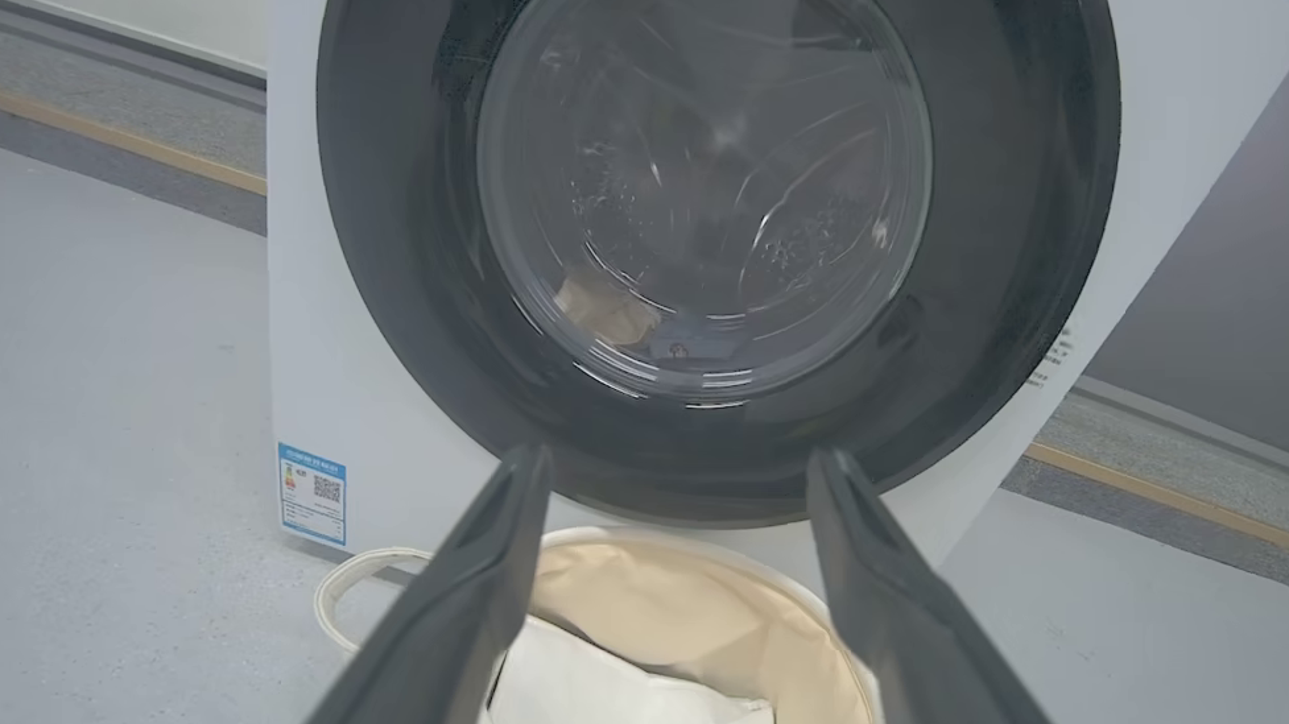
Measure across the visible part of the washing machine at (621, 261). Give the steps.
Real size ≈ 64.7 cm
Edge pixels: (269, 261), (1159, 261)
Size in the image = 1159 - 269 = 890 px
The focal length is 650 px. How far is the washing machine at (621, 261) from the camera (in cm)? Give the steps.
Distance = focal length · real size / size in the image = 650 · 64.7 / 890 = 47.3 cm
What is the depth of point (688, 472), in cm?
49.7
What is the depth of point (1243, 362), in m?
1.32
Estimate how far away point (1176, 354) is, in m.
1.34
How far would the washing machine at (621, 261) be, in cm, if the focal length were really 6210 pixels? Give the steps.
Distance = focal length · real size / size in the image = 6210 · 64.7 / 890 = 451.4 cm
